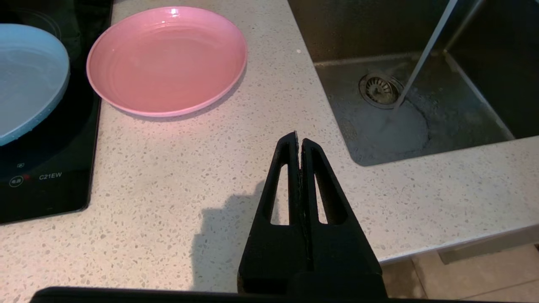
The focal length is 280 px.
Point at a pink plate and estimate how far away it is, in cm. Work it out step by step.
Location: (167, 57)
Endpoints: (87, 61), (246, 61)
Size in pixels = 246 - 87 = 159 px
Actual size ~ 19.3 cm
Depth = focal length * actual size / size in pixels = 280 * 19.3 / 159 = 34.0 cm
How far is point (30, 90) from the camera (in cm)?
32.3
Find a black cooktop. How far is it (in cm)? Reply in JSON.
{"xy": [47, 158], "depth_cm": 29.1}
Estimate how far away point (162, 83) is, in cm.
35.3
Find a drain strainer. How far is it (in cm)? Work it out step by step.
Location: (380, 87)
Endpoints: (359, 82), (397, 97)
Size in pixels = sqrt((397 - 359)**2 + (97 - 82)**2) = 41 px
Actual size ~ 9.8 cm
Depth = focal length * actual size / size in pixels = 280 * 9.8 / 41 = 66.9 cm
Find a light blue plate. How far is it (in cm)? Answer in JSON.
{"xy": [34, 58], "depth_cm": 34.6}
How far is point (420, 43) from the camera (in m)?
0.705
